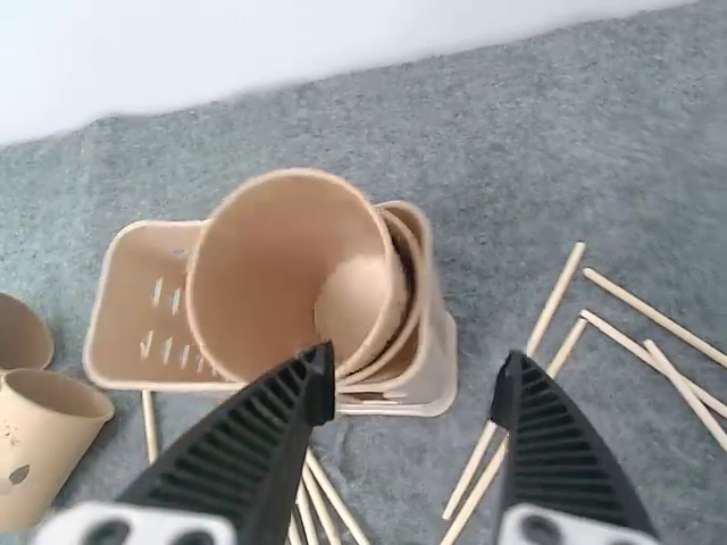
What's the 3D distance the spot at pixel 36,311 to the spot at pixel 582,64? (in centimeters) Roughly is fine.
Best guess: 49 cm.
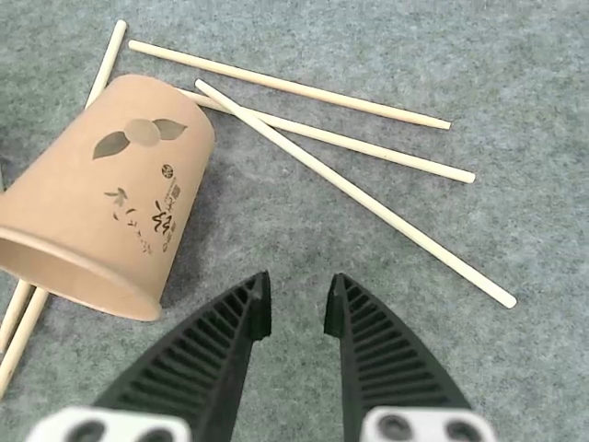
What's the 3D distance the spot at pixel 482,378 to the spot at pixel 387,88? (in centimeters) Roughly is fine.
Best guess: 15 cm.
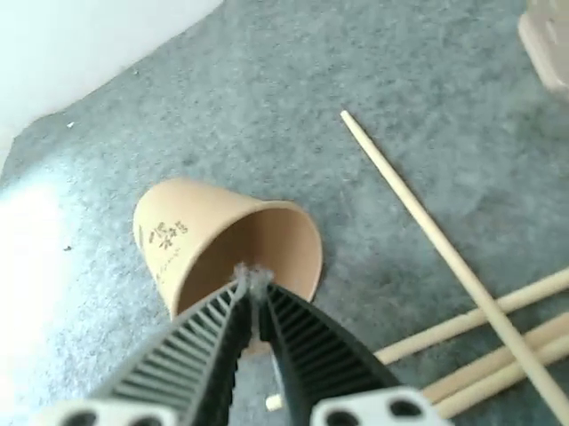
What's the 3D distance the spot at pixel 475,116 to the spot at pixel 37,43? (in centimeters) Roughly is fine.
Best guess: 44 cm.
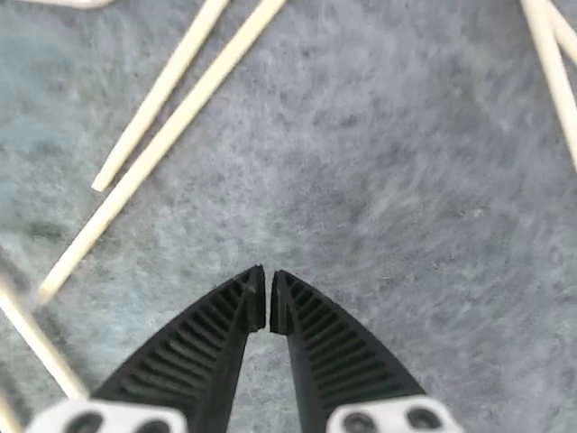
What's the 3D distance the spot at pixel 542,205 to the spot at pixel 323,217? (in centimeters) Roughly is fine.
Best guess: 8 cm.
